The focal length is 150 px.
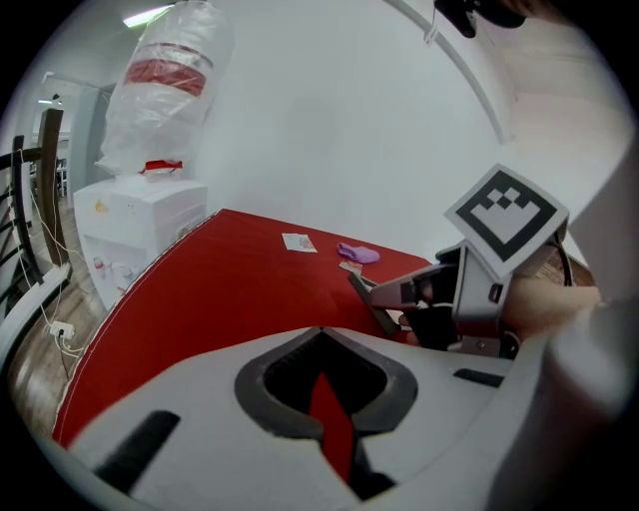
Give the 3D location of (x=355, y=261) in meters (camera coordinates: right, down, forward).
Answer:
(0.106, 0.020, 0.437)

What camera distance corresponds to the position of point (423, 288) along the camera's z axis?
0.111 meters

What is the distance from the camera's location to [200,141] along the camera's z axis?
355 millimetres

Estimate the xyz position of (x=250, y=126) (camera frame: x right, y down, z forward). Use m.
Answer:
(-0.233, -0.432, 0.386)

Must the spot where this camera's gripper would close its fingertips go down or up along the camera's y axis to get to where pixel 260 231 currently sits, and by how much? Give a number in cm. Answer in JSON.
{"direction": "up", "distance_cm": 12.4}

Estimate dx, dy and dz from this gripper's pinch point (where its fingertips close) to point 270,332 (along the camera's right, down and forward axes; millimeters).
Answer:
(-67, 39, 52)

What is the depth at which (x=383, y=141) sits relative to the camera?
0.517 meters

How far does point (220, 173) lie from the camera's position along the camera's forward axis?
0.429 m

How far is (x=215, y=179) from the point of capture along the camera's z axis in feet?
1.419

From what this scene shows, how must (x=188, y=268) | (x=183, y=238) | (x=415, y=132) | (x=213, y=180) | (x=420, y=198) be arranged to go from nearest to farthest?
(x=188, y=268) → (x=183, y=238) → (x=213, y=180) → (x=415, y=132) → (x=420, y=198)

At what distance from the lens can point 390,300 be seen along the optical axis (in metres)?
0.136

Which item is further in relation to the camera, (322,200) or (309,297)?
(322,200)

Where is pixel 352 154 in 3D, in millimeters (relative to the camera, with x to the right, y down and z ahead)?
(129, -396, 519)

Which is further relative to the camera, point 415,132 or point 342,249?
point 415,132

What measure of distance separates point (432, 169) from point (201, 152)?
1049 millimetres

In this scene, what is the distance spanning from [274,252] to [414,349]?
0.320m

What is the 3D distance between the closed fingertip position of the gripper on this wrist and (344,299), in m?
0.164

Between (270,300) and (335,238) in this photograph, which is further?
(335,238)

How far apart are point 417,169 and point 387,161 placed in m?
0.198

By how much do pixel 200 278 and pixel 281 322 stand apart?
138mm

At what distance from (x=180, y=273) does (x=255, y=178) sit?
42.3 centimetres

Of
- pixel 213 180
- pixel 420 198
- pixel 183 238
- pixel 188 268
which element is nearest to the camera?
pixel 188 268

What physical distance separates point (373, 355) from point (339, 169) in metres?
0.609

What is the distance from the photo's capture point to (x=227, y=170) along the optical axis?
0.432 meters

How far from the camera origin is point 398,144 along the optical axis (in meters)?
0.536

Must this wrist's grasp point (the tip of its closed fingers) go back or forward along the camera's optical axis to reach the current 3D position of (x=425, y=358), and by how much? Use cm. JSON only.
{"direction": "back", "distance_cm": 5.1}

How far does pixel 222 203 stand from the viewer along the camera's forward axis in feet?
1.567
